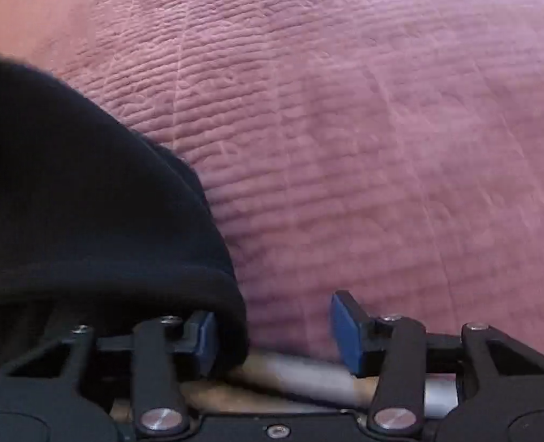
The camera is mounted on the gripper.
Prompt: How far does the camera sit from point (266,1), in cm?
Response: That's 29.5cm.

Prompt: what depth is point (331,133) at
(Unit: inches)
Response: I'd say 8.4in.

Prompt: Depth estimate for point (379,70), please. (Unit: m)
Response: Estimated at 0.230m.

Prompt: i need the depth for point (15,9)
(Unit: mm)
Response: Roughly 475mm.

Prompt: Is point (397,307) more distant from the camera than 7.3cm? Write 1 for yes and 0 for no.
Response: 1

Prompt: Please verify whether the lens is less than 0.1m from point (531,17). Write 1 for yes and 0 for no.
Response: 0

